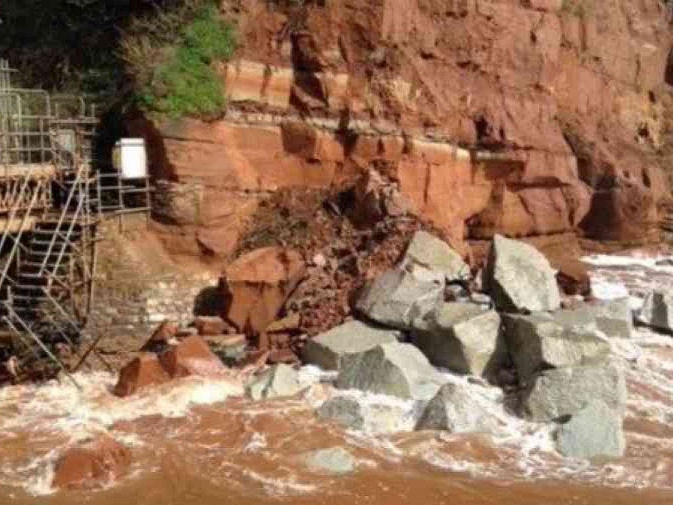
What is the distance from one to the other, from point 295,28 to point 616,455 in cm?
1052

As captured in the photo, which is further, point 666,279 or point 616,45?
point 616,45

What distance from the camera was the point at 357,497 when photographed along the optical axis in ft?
30.5

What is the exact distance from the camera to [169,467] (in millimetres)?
10014

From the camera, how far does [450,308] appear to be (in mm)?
13712

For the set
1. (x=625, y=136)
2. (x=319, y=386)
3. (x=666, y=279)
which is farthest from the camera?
(x=625, y=136)

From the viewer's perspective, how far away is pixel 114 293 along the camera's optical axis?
47.0 feet

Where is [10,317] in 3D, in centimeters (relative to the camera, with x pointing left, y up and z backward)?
(497, -98, -1331)

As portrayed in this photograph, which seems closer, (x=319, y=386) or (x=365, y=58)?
(x=319, y=386)

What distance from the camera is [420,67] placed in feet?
61.0

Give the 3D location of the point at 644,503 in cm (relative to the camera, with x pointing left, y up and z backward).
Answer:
(-326, -266, -930)

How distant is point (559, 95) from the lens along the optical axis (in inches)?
905

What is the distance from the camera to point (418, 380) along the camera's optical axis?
1235 cm

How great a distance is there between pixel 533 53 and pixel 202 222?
1055cm

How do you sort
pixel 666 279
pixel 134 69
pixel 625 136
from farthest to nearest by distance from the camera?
pixel 625 136 > pixel 666 279 > pixel 134 69

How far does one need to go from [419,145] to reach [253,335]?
5.78 meters

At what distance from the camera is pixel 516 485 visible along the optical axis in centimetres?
969

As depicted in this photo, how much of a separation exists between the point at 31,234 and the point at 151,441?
566cm

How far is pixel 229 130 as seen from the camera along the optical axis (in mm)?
15999

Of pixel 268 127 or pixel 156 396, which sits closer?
pixel 156 396

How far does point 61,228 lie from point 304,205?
14.6 feet

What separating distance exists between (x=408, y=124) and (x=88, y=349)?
7914 mm

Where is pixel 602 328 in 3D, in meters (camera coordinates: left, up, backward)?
(-4.64, -1.32, -15.34)
